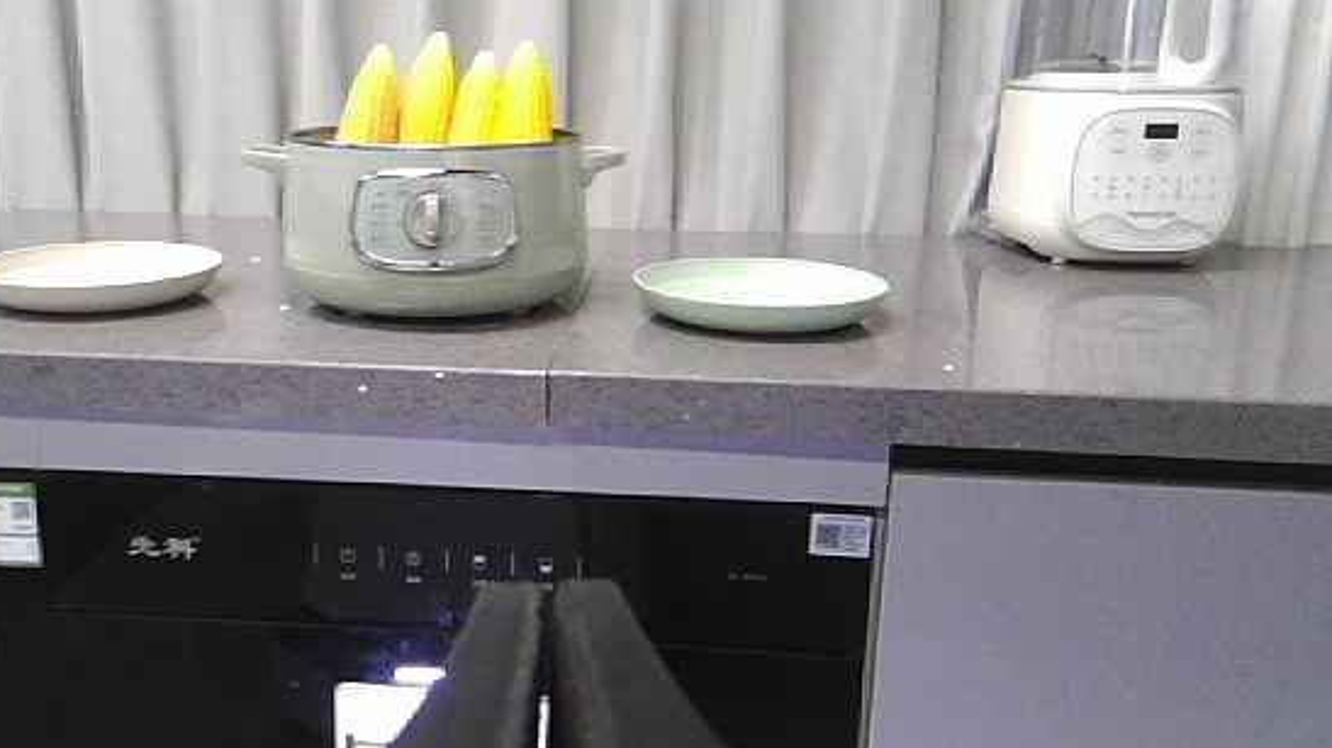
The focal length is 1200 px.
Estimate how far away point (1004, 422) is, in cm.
76.8
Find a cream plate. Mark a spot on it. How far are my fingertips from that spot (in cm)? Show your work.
Where the fingertips would meet: at (548, 670), depth ≈ 12.0 cm
Cream plate: at (848, 291), depth ≈ 96.0 cm
Forward = object depth - fingertip depth = 96.0 - 12.0 = 84.0 cm
Right of the fingertips ≈ 23.9 cm
Down from the fingertips ≈ -9.3 cm
Distance = √(forward² + right² + down²) = √(84.0² + 23.9² + (-9.3)²) = 87.8 cm
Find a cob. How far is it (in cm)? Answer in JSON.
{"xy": [371, 115], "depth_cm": 100.3}
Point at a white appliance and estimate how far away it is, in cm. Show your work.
Pixel: (1118, 127)
Edge pixels: (1015, 55), (1238, 71)
Size in the image = √((1238 - 1015)² + (71 - 55)²) = 224 px
Physical size ≈ 21.3 cm
Depth = focal length × physical size / size in the image = 1200 × 21.3 / 224 = 114.1 cm
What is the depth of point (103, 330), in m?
0.893
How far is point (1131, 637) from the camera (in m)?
0.804
